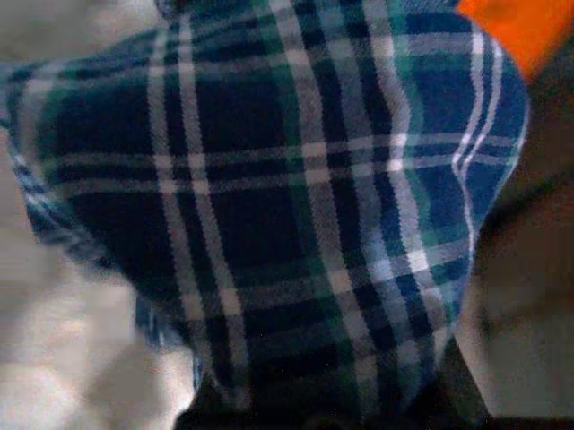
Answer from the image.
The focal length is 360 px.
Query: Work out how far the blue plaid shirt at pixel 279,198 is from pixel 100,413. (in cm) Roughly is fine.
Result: I get 67 cm.
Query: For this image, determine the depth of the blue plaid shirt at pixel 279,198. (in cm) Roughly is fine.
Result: Around 6 cm.
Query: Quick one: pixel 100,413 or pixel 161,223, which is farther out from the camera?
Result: I'd go with pixel 100,413.
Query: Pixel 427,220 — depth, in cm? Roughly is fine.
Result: Close to 6 cm.
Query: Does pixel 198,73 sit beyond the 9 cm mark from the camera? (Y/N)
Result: N
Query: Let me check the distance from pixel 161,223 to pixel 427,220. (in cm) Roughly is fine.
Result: I'd say 5 cm.
